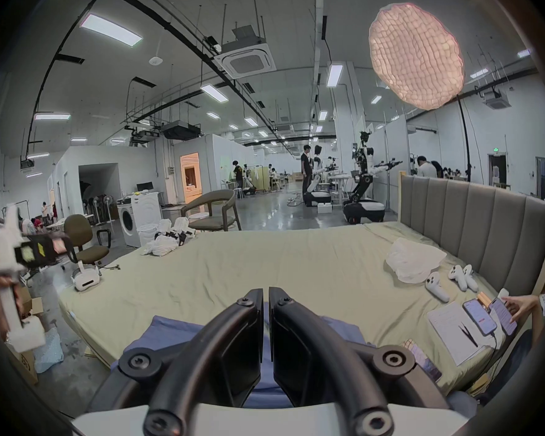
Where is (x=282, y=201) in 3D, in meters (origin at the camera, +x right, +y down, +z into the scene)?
(0.305, -0.514, 5.546)

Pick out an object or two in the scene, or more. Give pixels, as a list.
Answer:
- headboard [472, 220]

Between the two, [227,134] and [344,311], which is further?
[227,134]

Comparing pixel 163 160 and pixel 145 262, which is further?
pixel 163 160

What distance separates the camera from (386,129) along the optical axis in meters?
2.75

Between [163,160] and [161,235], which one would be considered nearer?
[161,235]

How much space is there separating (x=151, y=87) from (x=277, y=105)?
19.312 ft

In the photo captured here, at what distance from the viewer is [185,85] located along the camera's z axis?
16.538 ft

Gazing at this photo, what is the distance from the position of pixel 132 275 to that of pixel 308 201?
404.7 cm

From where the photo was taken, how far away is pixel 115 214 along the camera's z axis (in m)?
5.29

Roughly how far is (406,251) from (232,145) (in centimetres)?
844.4

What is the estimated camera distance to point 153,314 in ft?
1.49

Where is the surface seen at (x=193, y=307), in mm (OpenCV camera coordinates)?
(-269, 309, 512)

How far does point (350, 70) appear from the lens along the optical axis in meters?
4.60

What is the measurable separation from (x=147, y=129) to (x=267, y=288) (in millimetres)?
8506

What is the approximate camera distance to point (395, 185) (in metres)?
2.82

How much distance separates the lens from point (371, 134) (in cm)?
358.4

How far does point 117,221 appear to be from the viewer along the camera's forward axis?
16.932 feet
